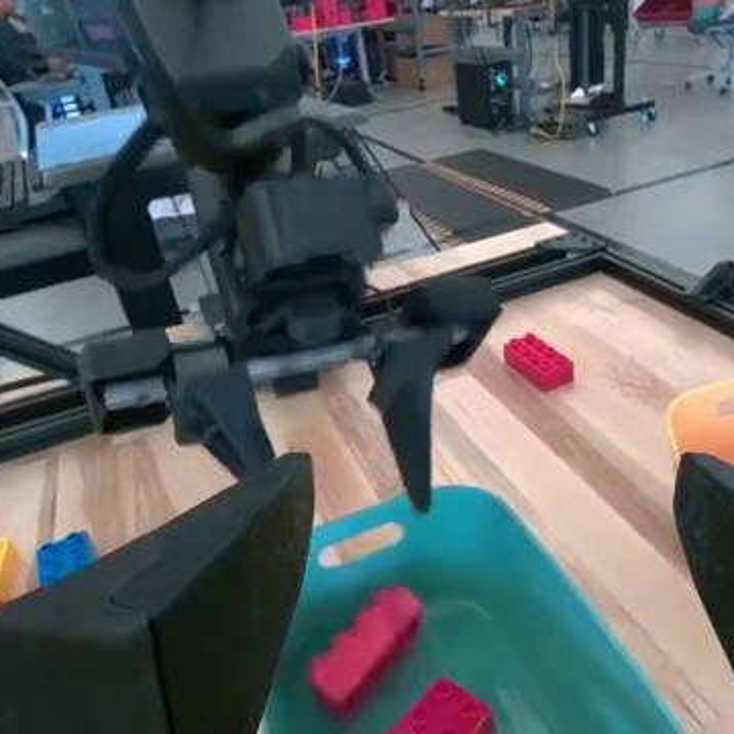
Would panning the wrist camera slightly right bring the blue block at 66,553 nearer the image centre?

no

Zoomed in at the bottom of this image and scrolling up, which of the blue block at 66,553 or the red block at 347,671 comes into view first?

the red block

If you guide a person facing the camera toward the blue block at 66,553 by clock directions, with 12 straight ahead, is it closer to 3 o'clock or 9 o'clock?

3 o'clock

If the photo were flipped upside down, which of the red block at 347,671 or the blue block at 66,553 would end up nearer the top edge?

the red block

